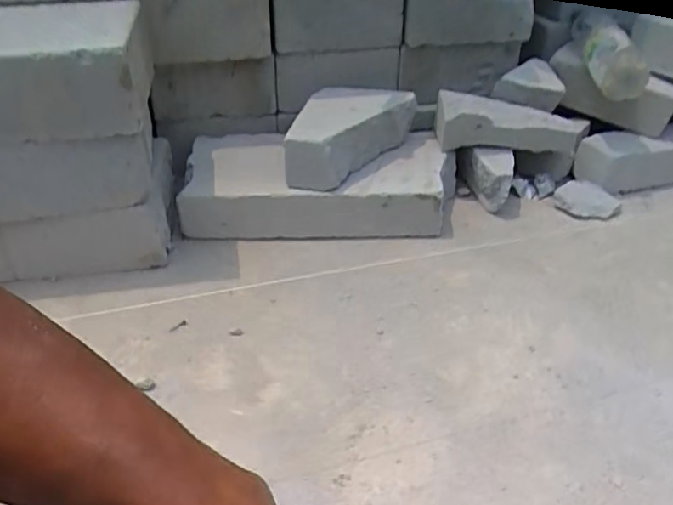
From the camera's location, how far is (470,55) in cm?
91.4

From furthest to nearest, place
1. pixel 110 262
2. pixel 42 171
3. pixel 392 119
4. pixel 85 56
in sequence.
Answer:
pixel 392 119 > pixel 110 262 > pixel 42 171 > pixel 85 56

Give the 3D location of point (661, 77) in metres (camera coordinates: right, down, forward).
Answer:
(0.466, -0.251, 0.862)

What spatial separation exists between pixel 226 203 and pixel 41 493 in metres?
0.600

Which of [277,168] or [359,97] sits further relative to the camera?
[359,97]

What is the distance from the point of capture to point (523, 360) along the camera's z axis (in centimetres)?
64.9

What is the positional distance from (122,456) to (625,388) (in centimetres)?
55.8

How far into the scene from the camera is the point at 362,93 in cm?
91.6

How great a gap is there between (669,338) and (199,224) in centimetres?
60.5

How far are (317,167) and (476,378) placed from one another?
1.117 feet

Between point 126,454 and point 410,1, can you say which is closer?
point 126,454

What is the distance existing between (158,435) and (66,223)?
1.899ft

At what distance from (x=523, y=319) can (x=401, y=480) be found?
0.267m

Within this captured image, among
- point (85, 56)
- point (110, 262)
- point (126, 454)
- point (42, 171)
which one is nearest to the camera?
point (126, 454)

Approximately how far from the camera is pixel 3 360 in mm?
223

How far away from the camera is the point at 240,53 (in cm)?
84.0

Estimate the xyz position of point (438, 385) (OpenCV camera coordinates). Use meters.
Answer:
(0.107, 0.140, 0.620)

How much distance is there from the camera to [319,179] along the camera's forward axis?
79.3 centimetres

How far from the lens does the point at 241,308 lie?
71.8 centimetres

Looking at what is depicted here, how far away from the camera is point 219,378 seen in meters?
0.624

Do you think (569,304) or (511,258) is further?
(511,258)

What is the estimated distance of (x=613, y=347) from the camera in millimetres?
667

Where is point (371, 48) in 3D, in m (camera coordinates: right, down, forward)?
(0.054, -0.315, 0.902)
